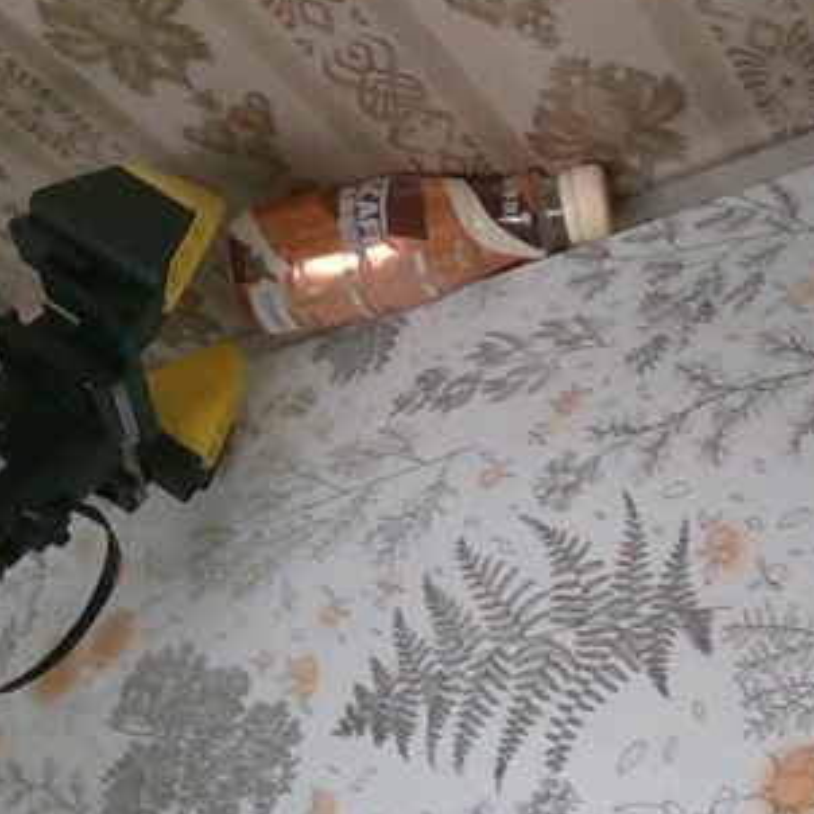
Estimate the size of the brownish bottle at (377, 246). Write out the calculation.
Actual size ≈ 16.3 cm
Endpoints: (233, 279), (606, 195)
Size in the image = √((606 - 233)² + (279 - 195)²) = 382 px
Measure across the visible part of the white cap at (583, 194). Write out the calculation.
Actual size ≈ 2.9 cm
Endpoints: (579, 169), (591, 240)
Size in the image = √((591 - 579)² + (240 - 169)²) = 72 px
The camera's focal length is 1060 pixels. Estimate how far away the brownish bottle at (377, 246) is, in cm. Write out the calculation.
Depth = focal length × actual size / size in the image = 1060 × 16.3 / 382 = 45.2 cm
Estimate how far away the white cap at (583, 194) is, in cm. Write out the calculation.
Depth = focal length × actual size / size in the image = 1060 × 2.9 / 72 = 42.7 cm
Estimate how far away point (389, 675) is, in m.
0.40
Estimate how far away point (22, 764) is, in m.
0.52
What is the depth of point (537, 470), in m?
0.40
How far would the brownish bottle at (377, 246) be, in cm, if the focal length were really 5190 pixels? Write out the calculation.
Depth = focal length × actual size / size in the image = 5190 × 16.3 / 382 = 221.5 cm
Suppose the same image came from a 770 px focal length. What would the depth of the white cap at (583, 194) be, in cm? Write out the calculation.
Depth = focal length × actual size / size in the image = 770 × 2.9 / 72 = 31.0 cm
